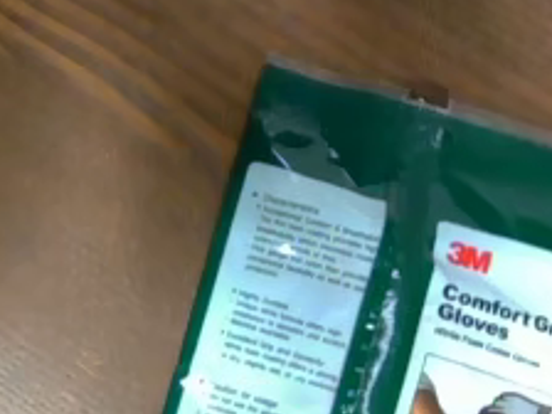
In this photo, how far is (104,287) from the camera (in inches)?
11.33

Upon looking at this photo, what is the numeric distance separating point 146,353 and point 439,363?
0.331ft

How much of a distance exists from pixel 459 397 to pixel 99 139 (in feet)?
0.509

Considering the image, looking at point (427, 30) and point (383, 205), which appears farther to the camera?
point (427, 30)

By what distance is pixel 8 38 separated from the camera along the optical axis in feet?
0.959

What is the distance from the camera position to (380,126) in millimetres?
308

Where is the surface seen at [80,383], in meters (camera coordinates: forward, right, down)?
(0.282, -0.071, 0.064)

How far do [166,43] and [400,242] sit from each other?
0.113 meters

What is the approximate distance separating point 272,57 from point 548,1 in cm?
11.0

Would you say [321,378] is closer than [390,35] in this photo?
Yes

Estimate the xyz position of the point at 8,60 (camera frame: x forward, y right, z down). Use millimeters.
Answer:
(291, -101, -56)

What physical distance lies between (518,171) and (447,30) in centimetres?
6.0

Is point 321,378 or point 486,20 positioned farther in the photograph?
point 486,20

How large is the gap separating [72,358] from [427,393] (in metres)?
0.123

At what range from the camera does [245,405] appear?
0.282 metres

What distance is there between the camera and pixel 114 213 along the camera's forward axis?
292 mm

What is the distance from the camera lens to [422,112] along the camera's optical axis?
31.3 centimetres

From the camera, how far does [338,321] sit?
0.948 feet

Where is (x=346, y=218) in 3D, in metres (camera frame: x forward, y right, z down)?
(0.296, 0.023, 0.004)

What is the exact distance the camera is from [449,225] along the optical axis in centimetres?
30.2

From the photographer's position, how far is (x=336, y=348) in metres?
0.287
